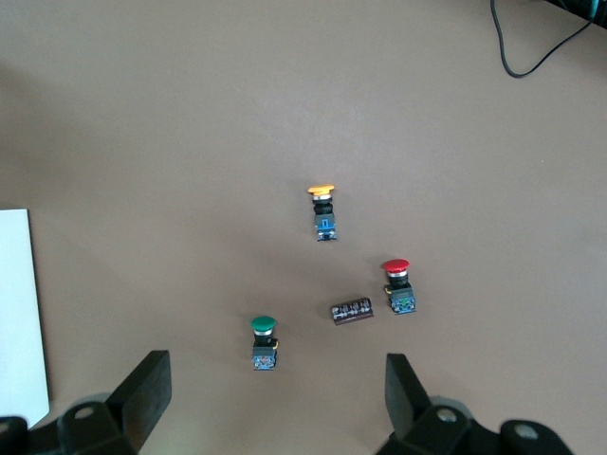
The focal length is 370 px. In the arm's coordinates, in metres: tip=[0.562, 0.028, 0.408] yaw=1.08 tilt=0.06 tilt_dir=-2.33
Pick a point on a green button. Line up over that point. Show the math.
Green button: pixel (264, 342)
Spot straight below the gripper: (311, 240)
Offset right in the image: about -0.074 m
Offset up in the image: about -0.157 m
Image right, in the arm's axes = (cos(yaw), sin(yaw)) = (cos(1.08), sin(1.08)) = (0.471, 0.882)
Image up, in the arm's axes = (-sin(yaw), cos(yaw)) = (-0.882, 0.471)
Move = offset right * image right + offset up * image up = -0.074 * (0.471, 0.882) + (-0.157) * (-0.882, 0.471) = (0.104, -0.139) m
New position = tip + move = (0.562, 0.028) + (0.104, -0.139) = (0.666, -0.111) m
Length of the move = sqrt(0.104^2 + (-0.139)^2) = 0.174 m
Lined up to begin with (within 0.02 m)? 0.174 >= 0.02, so no
